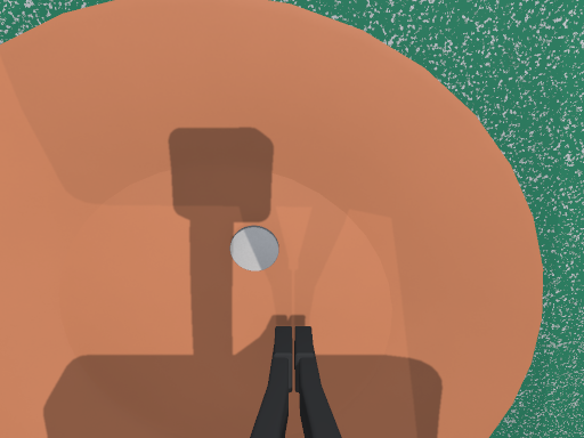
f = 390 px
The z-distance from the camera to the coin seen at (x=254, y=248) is 14.6 cm.
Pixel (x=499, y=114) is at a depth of 13.4 cm.
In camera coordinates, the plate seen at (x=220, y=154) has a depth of 13.3 cm.
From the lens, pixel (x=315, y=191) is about 14.0 cm away.
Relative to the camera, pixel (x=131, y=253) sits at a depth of 14.9 cm.
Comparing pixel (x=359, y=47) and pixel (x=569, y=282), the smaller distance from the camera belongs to pixel (x=359, y=47).
